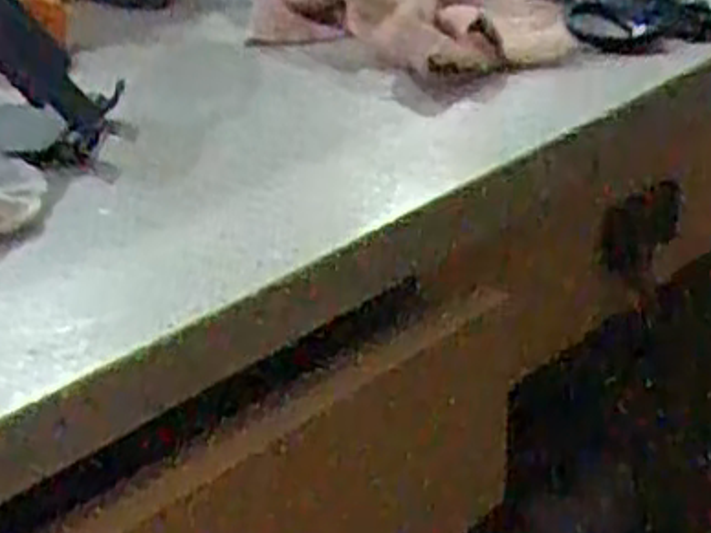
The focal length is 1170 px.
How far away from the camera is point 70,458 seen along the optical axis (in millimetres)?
415

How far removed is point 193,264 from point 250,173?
90mm

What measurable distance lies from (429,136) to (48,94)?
0.19 metres

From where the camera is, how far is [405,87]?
0.65 metres

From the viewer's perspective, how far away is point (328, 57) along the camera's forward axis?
0.70 meters

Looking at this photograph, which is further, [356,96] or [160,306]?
[356,96]

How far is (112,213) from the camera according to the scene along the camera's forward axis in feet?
1.72

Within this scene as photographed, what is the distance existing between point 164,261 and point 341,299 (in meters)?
0.08

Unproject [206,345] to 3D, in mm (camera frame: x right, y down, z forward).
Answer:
(-57, 30, 450)

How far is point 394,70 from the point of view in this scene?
2.182 feet

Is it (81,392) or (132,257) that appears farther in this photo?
(132,257)

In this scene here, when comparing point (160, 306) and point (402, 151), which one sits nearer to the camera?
point (160, 306)

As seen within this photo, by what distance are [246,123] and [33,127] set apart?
0.361 feet

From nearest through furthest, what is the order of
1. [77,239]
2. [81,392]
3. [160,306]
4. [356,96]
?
[81,392], [160,306], [77,239], [356,96]

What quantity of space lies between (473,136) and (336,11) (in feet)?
0.50

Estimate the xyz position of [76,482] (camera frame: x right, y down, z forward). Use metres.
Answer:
(-0.101, 0.078, 0.421)

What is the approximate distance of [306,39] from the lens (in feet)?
2.34

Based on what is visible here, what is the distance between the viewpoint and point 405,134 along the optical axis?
60.7 centimetres

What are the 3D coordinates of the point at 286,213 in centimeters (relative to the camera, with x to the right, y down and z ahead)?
(-3.1, -2.4, 52.4)

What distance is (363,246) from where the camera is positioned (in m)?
0.50

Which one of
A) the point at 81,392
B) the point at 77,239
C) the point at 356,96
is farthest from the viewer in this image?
the point at 356,96

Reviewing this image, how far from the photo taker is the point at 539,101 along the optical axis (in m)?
0.64

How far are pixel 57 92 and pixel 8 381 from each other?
0.20m
